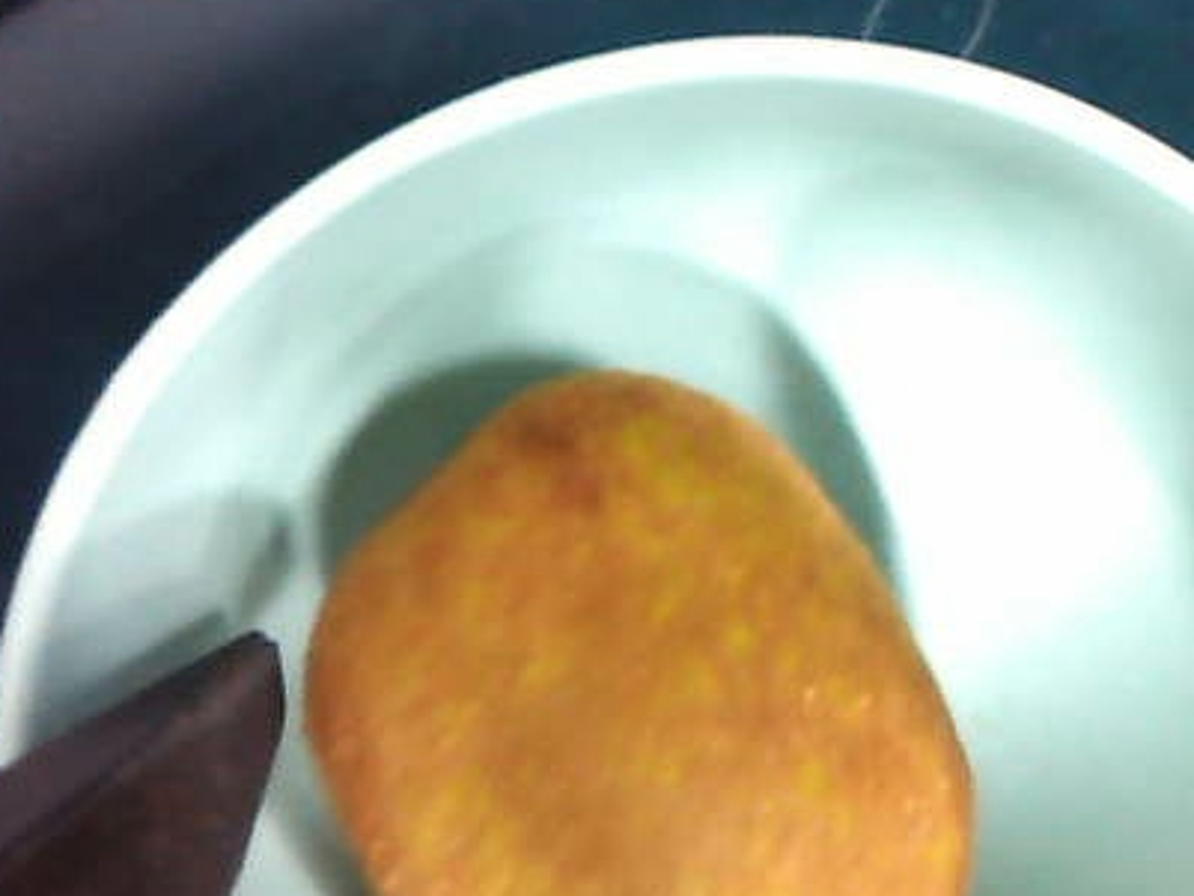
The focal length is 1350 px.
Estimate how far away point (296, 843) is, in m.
0.133
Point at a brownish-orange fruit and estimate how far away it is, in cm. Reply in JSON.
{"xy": [650, 775], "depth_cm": 11.7}
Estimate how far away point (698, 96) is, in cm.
11.4
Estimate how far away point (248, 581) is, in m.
0.131
